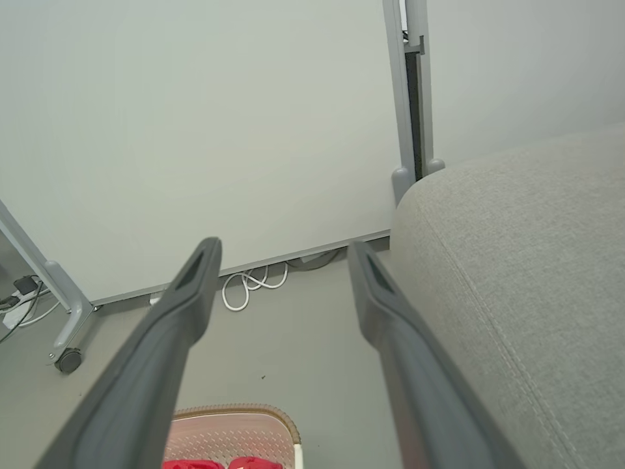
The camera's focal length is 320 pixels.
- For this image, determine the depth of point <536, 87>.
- I'd estimate 673 mm.
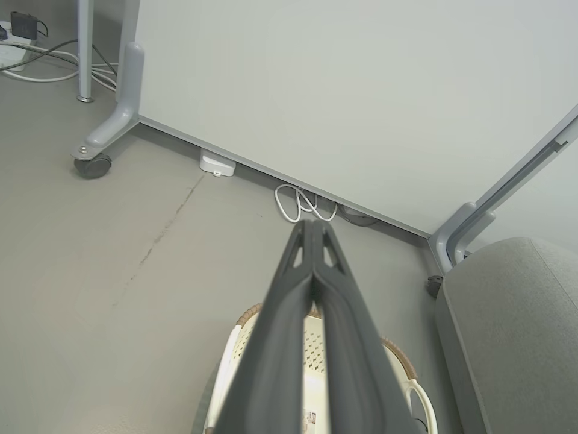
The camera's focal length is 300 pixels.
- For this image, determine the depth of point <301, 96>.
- I'd estimate 677 mm.
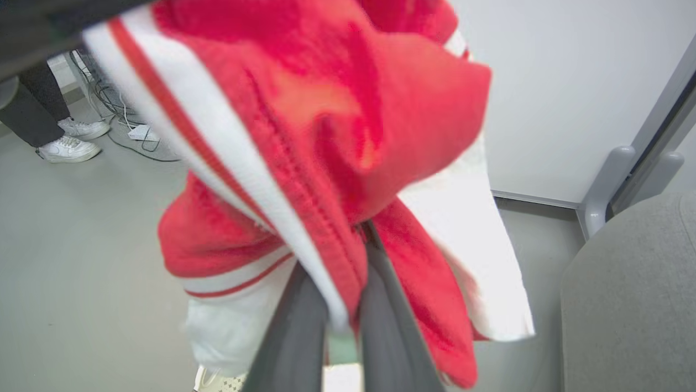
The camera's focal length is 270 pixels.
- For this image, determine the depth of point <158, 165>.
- I'd estimate 1087 mm.
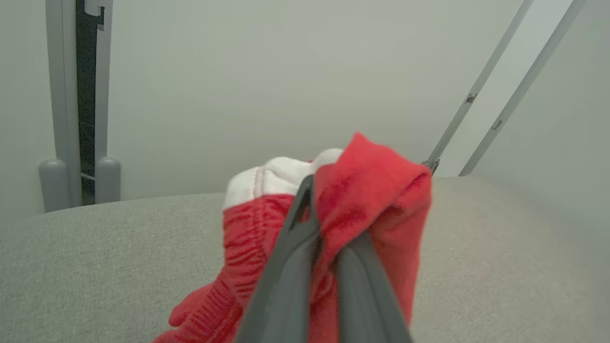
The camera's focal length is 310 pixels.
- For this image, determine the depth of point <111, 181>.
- I'd estimate 597 mm.
